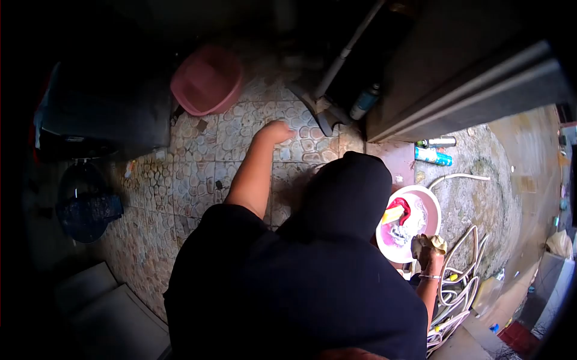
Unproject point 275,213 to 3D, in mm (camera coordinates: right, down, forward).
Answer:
(-127, 124, 828)

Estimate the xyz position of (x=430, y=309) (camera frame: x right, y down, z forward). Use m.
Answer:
(0.333, 0.325, 0.316)

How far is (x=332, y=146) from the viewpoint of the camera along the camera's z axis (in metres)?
0.81

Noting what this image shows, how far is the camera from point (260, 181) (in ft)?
1.18

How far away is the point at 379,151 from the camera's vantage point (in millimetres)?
792

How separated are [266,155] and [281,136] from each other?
7.8 centimetres

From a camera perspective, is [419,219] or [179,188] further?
[179,188]

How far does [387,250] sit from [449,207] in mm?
556

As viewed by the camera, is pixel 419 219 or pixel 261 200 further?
pixel 419 219

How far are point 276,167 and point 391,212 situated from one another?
1.761 ft

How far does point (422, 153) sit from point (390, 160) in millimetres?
199

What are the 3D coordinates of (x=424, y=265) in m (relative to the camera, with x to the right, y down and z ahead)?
(0.354, 0.232, 0.417)

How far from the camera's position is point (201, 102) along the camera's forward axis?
2.397 feet

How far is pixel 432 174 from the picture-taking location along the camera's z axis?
0.85 meters

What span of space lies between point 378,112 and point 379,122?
3.9 centimetres

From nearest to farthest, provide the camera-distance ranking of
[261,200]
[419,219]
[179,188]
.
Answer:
[261,200] → [419,219] → [179,188]

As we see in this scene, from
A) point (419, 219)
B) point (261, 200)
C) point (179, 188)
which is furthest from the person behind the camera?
point (179, 188)

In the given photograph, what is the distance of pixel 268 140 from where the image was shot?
406 mm

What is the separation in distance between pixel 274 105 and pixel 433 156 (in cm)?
84.8

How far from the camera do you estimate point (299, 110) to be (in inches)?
31.76

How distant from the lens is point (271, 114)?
81.3 cm

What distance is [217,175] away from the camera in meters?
0.83
